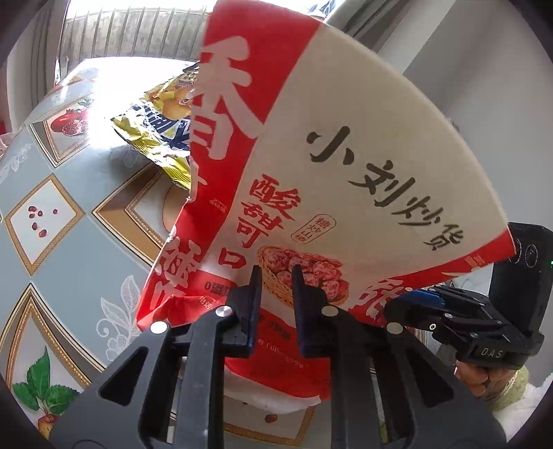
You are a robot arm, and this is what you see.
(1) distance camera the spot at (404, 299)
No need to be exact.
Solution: Roughly 132mm.
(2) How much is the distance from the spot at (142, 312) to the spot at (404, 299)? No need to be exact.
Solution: Roughly 181mm.
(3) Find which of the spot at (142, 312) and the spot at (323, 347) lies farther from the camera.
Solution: The spot at (142, 312).
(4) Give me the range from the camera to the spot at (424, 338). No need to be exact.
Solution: Roughly 184mm.
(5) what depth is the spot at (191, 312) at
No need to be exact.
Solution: Roughly 118mm.
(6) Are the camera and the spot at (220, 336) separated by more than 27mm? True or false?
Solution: True.
